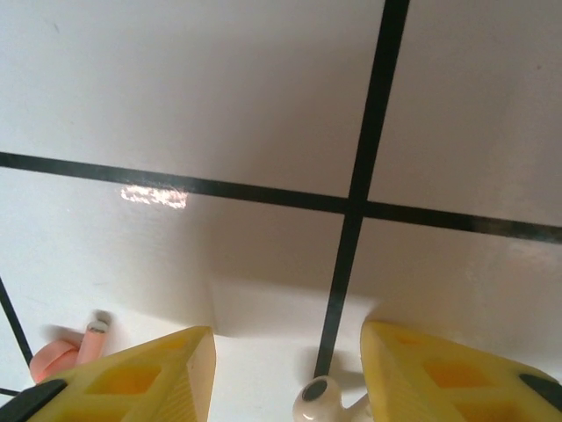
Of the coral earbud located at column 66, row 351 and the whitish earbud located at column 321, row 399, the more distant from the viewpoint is the coral earbud.
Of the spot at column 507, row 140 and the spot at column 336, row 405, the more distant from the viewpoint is the spot at column 336, row 405.
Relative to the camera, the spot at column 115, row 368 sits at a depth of 69 millimetres.
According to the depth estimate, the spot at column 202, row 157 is 73 millimetres from the camera.
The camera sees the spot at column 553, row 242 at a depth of 71 millimetres.
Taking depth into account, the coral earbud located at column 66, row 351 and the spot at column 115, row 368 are 53 millimetres apart.
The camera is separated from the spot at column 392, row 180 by 70 millimetres.
